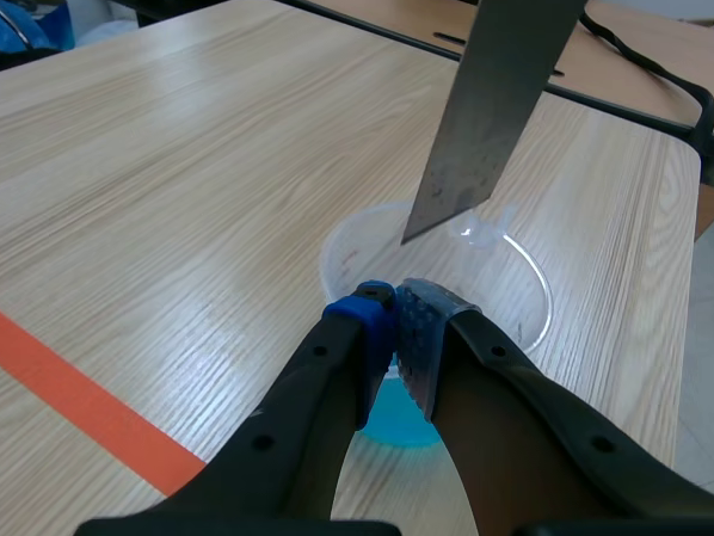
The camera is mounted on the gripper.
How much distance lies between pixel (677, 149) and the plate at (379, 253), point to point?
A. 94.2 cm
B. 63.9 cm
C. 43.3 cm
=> C
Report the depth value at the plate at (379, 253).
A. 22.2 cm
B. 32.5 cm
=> A
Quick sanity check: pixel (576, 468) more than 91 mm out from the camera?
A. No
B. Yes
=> A
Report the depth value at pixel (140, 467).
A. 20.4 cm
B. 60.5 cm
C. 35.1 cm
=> A
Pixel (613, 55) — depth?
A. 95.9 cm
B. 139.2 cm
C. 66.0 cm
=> C
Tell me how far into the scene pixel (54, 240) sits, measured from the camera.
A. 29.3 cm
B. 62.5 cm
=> A
